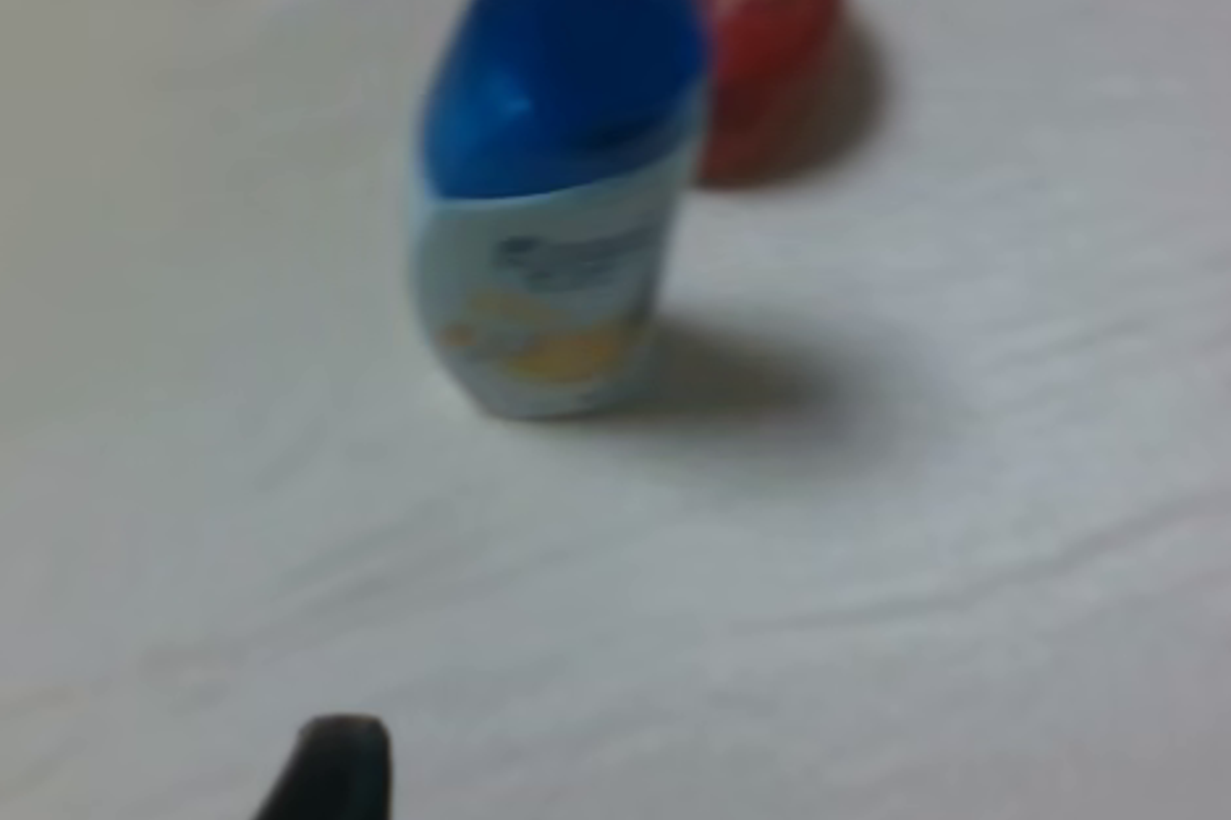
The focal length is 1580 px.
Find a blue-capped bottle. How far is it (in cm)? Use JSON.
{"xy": [556, 187], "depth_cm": 27.1}
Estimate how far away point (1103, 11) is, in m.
0.443
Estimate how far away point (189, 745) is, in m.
0.379
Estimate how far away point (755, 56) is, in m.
0.376
